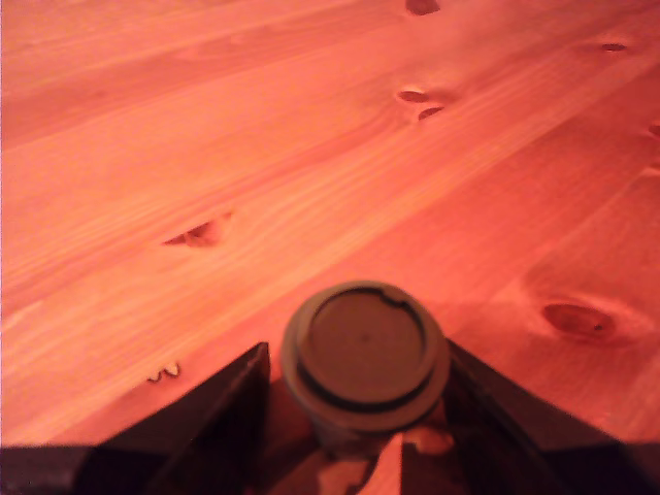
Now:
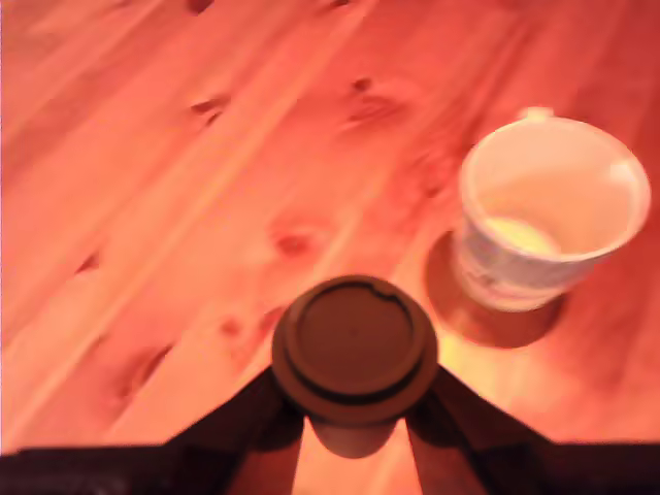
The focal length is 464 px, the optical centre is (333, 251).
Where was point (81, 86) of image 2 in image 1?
[256, 38]
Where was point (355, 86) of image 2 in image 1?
[652, 130]
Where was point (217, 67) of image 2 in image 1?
[441, 63]
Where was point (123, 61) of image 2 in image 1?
[316, 30]
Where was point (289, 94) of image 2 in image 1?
[549, 113]
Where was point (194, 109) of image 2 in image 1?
[403, 96]
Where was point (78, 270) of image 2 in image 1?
[172, 241]
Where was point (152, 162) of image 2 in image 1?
[330, 136]
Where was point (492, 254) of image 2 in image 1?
out of view
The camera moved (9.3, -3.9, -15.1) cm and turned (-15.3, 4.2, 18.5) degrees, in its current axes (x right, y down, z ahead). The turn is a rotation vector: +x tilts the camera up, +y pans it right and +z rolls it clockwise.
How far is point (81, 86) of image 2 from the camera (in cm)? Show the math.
Match in image 1: (256, 38)
Lens distortion: small
Without the rotation = (256, 38) rotated by (15.3, -4.2, -18.5) degrees = (105, -90)
Disparity in y = -90 − 86 = -176 px
Pixels from centre = -90 − 251 = -341 px
Depth = (focal length × move down − pixels from centre × move ahead) / disparity = (464 × (-3.9) − (-341) × (-15.1)) / (-176) = (-1809.6 − 5149.1) / (-176) = -6958.7 / (-176) = 39.5 cm
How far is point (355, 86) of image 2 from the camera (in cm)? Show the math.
Match in image 1: (652, 130)
Lens distortion: small
Without the rotation = (652, 130) rotated by (15.3, -4.2, -18.5) degrees = (566, -109)
Disparity in x = 566 − 355 = 211 px
Pixels from centre = 566 − 333 = 233 px
Depth = (focal length × move right − pixels from centre × move ahead) / disparity = (464 × 9.3 − 233 × (-15.1)) / 211 = (4315.2 − (-3518.3)) / 211 = 7833.5 / 211 = 37.1 cm
